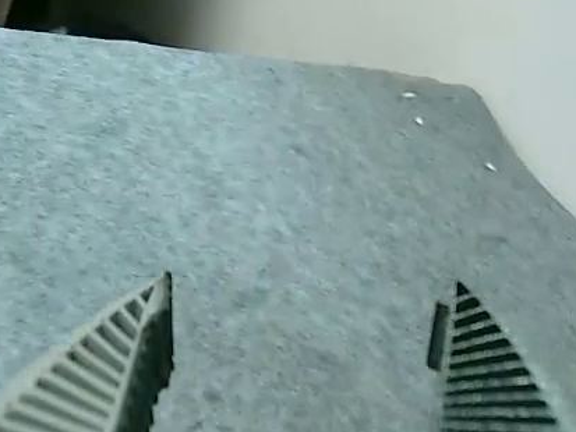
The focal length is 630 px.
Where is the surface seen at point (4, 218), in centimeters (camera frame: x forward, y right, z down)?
(24.2, -11.1, 0.1)

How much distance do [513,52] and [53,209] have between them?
0.362 metres

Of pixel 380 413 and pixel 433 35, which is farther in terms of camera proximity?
pixel 433 35

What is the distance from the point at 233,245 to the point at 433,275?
106 mm

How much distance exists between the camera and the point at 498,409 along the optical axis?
9.3 centimetres

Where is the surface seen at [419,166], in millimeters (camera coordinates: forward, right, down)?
(386, 79, -30)

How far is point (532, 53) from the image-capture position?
464 mm

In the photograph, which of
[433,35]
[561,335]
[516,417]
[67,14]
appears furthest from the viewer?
[67,14]

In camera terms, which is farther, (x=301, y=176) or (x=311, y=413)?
(x=301, y=176)

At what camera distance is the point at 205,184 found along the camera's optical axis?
30.1cm

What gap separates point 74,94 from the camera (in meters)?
0.310

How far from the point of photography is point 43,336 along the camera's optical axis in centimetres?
21.5

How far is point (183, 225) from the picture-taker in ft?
0.908

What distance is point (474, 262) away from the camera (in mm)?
341

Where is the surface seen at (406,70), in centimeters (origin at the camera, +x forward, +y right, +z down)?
(53.4, 9.9, -12.3)

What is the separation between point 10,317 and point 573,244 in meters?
0.319

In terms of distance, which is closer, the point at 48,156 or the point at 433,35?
the point at 48,156

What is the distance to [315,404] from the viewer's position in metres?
0.240

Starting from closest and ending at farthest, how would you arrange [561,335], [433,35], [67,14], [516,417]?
1. [516,417]
2. [561,335]
3. [433,35]
4. [67,14]

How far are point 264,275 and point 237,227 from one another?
0.091 ft

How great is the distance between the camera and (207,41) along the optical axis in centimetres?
72.6

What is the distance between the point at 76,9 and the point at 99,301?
28.45 inches

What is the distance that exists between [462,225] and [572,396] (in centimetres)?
10.4
